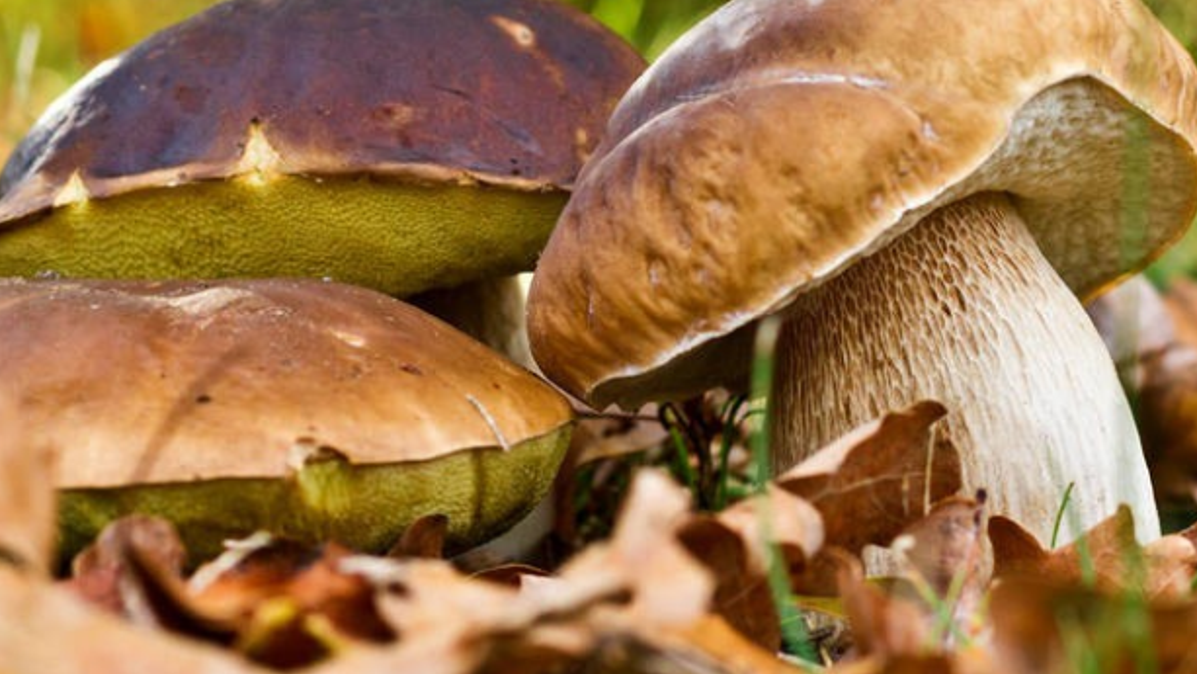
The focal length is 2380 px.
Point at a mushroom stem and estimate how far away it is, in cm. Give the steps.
Pixel: (969, 362)
Edge pixels: (821, 288), (1153, 491)
Apparent span = sqrt((1153 - 821)^2 + (491 - 288)^2) = 389 px
True span ≈ 6.6 cm
Depth = focal length * true span / apparent span = 2380 * 6.6 / 389 = 40.4 cm
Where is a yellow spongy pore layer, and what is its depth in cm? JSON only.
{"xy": [301, 501], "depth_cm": 36.1}
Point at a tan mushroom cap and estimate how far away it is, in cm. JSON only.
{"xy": [174, 403], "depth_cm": 35.9}
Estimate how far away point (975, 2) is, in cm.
37.6
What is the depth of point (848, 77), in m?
0.37
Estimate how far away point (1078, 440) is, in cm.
39.8
